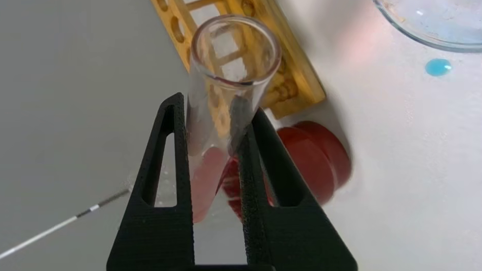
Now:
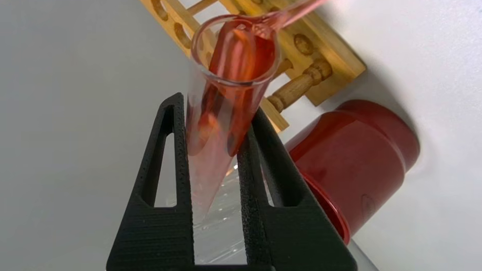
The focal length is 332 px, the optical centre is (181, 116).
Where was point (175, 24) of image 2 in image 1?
[172, 17]
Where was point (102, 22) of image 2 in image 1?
out of view
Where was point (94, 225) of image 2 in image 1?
[47, 185]
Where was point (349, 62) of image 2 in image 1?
[314, 88]
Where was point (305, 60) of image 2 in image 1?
[278, 77]
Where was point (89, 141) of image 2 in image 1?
[59, 104]
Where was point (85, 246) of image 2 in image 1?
[35, 203]
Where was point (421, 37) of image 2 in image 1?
[374, 83]
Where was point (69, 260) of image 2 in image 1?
[16, 213]
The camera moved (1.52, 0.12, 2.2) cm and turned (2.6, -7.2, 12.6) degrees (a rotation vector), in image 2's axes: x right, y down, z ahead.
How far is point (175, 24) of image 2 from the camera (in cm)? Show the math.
Same point in image 1: (172, 17)
Lens distortion: small
Corrected for the turn = (172, 17) rotated by (-2.6, 7.2, -12.6) degrees = (194, 33)
Parallax in x = 194 - 175 = 19 px
Pixels from centre = 194 - 181 = 13 px
Depth = (focal length * move right - pixels from centre * move ahead) / parallax = (332 * 1.52 - 13 * 2.2) / 19 = (504.64 - 28.6) / 19 = 476.04 / 19 = 25.1 cm
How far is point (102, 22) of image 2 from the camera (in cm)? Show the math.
Same point in image 1: out of view, so can't triangulate
Estimated depth ~ 47.6 cm
